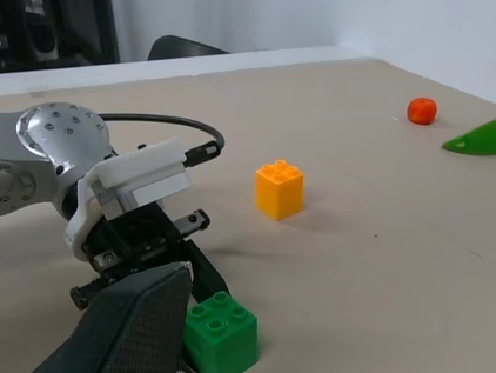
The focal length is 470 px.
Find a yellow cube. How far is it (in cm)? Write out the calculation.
Pixel: (279, 188)
Edges: (279, 159), (279, 220)
Span in pixels = 220 - 159 = 61 px
True span: about 5.2 cm
Depth = focal length * true span / span in pixels = 470 * 5.2 / 61 = 40.1 cm
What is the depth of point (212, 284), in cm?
28.0
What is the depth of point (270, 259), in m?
0.355
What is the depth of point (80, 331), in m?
0.067
